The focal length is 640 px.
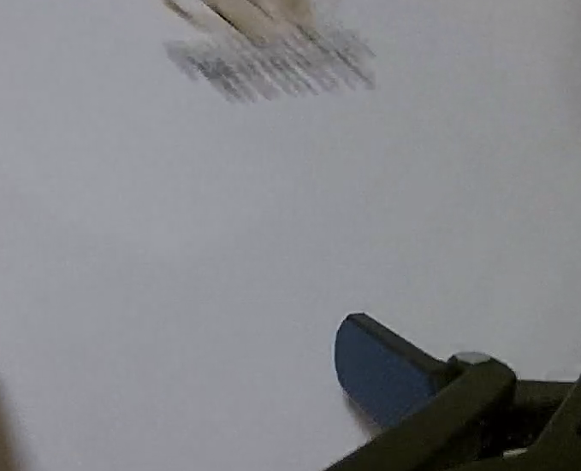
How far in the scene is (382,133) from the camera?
8.76 inches

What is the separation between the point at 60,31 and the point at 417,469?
0.220 m

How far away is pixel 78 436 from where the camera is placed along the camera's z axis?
16.0 cm

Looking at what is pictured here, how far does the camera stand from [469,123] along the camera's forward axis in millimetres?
229

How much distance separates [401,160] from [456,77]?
0.165ft

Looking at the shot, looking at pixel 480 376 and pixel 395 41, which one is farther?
pixel 395 41

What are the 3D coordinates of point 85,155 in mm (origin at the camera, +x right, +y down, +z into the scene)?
(-68, -27, 205)

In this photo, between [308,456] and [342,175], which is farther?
[342,175]

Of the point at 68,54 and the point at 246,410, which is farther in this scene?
the point at 68,54

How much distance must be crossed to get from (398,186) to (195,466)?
0.359 ft

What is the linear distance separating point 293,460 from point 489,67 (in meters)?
0.168

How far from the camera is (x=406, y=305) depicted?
190 mm

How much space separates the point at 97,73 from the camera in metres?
0.224

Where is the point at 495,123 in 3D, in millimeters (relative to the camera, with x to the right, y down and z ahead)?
(79, -40, 230)

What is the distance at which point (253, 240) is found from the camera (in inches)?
7.71

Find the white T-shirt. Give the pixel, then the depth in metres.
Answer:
(103, 189), 0.199 metres

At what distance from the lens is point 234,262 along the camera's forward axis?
191 mm

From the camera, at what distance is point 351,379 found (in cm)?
14.6
